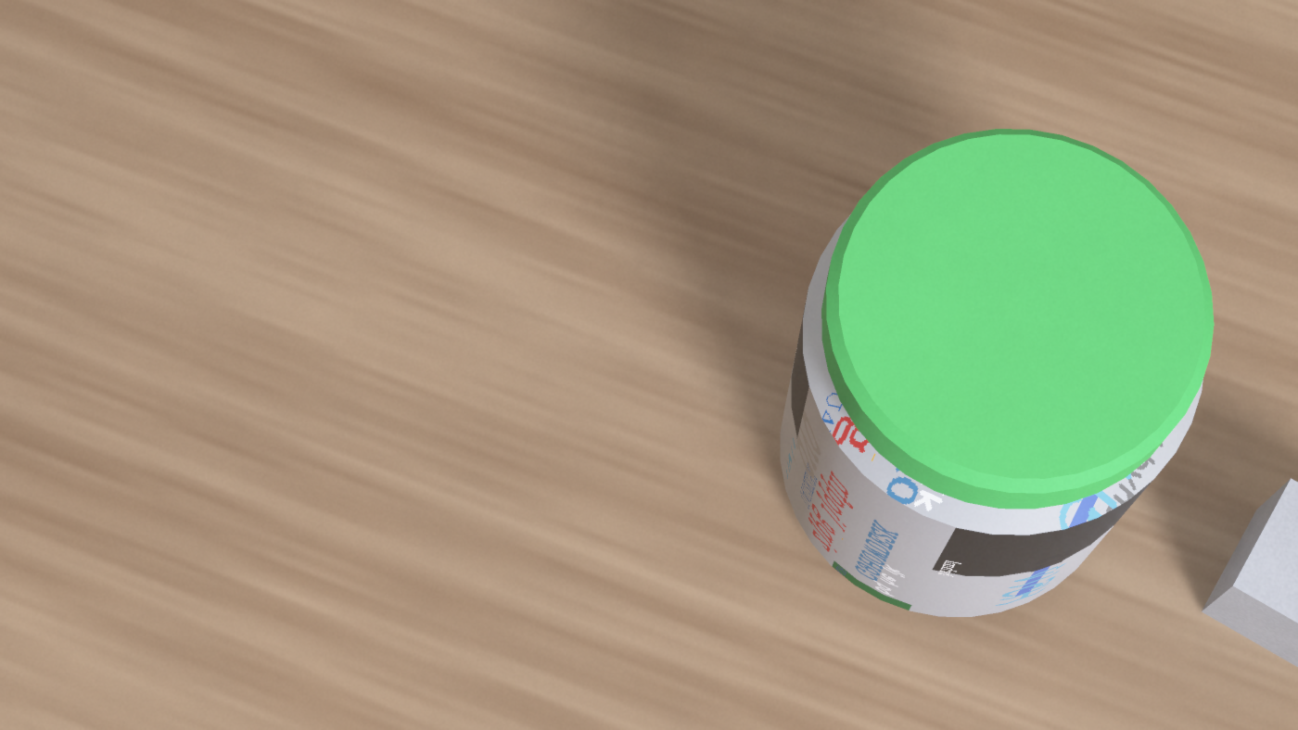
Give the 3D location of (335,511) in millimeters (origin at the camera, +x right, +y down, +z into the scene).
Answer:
(-67, 32, 462)

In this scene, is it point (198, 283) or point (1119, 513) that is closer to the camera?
point (1119, 513)

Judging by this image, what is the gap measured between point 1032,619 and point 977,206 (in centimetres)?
11.6

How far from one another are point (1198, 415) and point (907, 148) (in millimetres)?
88

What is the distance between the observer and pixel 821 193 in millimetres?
485

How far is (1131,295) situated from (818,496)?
81 mm

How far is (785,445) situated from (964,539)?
66 mm

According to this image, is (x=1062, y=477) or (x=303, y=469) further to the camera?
(x=303, y=469)

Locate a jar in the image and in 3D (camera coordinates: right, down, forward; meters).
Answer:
(991, 370), at (0.058, 0.001, 0.367)

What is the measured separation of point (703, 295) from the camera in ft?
1.566

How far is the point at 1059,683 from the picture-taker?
451 millimetres

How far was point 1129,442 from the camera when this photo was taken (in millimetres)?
363

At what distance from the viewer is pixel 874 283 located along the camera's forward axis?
372mm

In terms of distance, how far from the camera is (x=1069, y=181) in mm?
378

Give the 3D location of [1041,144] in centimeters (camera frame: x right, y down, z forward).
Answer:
(6.9, -3.9, 38.0)

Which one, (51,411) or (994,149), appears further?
(51,411)

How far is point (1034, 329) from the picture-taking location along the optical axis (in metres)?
0.369

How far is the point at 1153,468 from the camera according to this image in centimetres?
38.1
